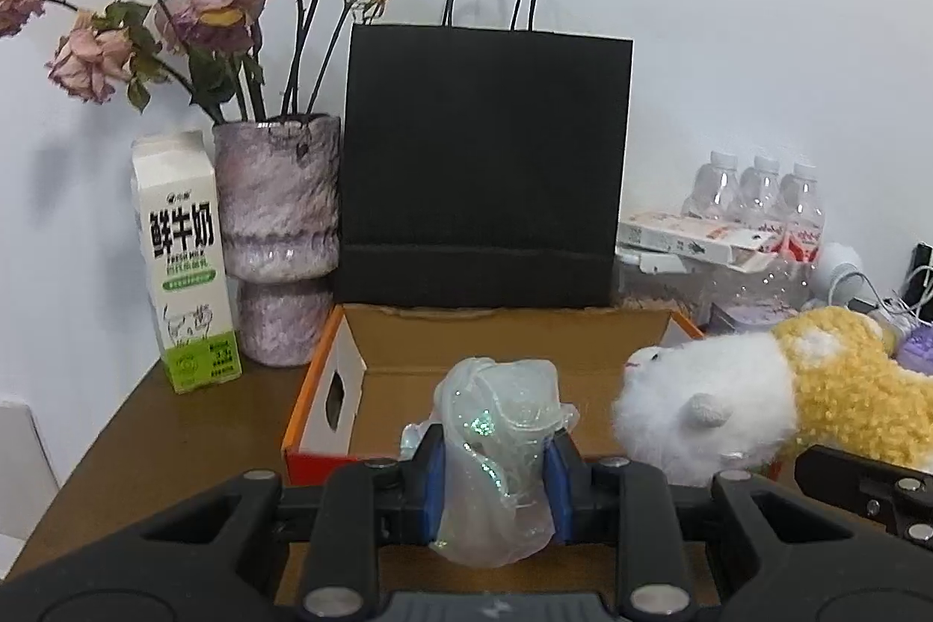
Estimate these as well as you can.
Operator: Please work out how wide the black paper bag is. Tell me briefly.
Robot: The black paper bag: about 25.1 cm.
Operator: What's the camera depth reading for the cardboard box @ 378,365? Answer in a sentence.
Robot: The depth is 52.5 cm.
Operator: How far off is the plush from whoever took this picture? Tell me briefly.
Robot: Maybe 16.7 cm.
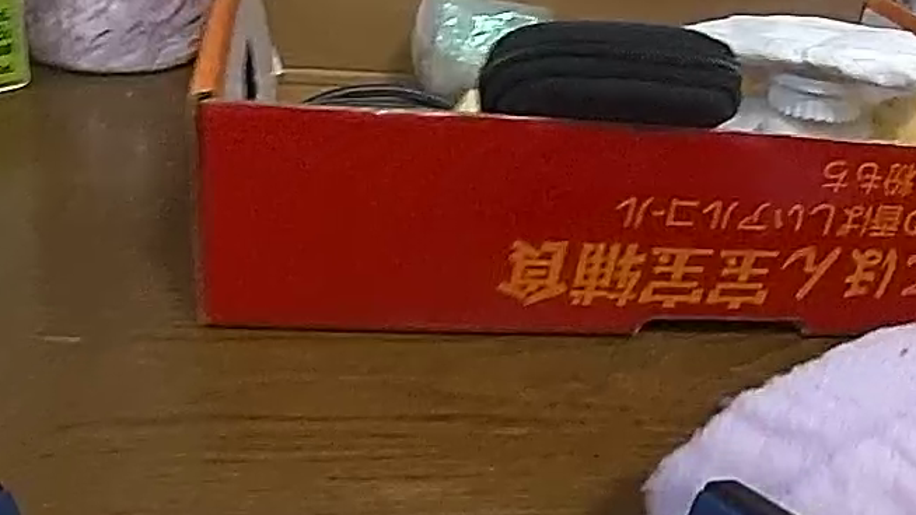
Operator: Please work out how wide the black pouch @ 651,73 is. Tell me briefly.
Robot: The black pouch @ 651,73: about 2.6 cm.
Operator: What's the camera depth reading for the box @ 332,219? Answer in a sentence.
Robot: The depth is 28.6 cm.
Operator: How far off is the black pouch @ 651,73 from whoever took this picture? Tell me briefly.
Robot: Maybe 26.2 cm.
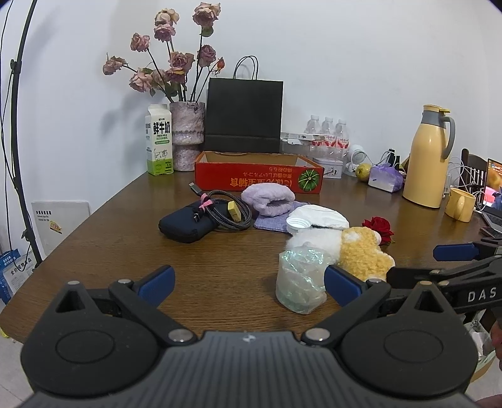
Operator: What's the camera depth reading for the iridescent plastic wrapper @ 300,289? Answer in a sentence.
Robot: The depth is 20.0 cm.
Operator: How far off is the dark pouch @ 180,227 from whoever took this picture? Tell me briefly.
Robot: Maybe 32.5 cm.
